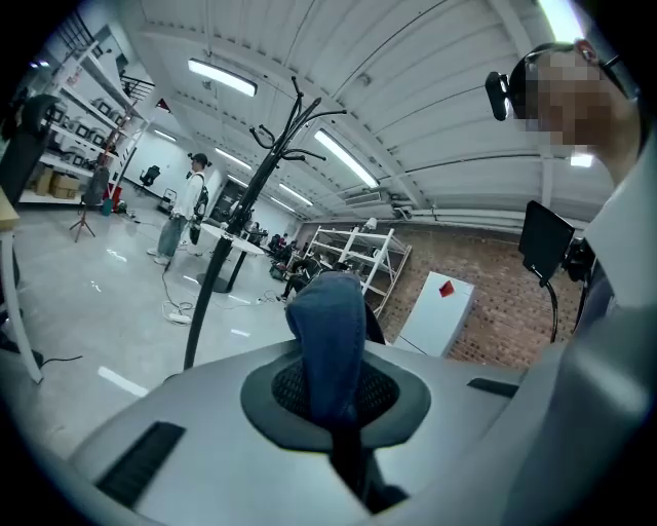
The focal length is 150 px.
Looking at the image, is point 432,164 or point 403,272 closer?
point 432,164

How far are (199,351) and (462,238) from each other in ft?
10.858

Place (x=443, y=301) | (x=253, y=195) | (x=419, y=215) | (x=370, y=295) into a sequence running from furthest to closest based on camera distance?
(x=370, y=295) > (x=419, y=215) > (x=443, y=301) > (x=253, y=195)

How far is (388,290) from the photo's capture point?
8.356 feet

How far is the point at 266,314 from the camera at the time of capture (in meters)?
2.014

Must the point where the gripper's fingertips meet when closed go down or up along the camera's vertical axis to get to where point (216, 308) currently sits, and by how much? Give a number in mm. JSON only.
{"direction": "down", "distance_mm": 479}

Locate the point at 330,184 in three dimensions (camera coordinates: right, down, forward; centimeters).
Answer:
(6.5, -185.3, 350.8)

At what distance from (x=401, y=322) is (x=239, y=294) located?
2.547 metres

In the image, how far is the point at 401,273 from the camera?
101.58 inches

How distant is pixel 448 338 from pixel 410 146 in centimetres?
225.0

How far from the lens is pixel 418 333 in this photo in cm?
144.8

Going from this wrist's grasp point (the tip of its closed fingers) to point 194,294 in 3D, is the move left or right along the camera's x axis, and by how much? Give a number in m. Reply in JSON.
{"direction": "left", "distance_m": 1.544}

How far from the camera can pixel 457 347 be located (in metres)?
1.439

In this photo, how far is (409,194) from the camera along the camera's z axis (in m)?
2.273

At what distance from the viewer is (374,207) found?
10.184 feet

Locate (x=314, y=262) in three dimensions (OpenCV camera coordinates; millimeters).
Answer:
(-211, 16, 2573)

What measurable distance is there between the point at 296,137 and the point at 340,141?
0.919 m

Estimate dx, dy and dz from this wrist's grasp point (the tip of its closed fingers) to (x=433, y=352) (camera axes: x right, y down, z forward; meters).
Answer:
(1.047, 0.855, 1.127)

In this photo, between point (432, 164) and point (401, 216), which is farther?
point (401, 216)

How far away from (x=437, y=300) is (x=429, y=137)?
6.028ft

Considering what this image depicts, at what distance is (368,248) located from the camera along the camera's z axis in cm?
343.2

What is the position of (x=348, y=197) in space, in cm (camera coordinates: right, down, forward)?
(52.0, -156.8, 364.2)

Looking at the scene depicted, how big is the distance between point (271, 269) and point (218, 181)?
423.2cm

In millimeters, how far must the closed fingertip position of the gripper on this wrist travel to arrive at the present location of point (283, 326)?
2112

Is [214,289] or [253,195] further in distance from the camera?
[214,289]

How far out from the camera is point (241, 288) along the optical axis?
239.2 cm

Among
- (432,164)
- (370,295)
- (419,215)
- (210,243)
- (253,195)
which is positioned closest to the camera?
(253,195)
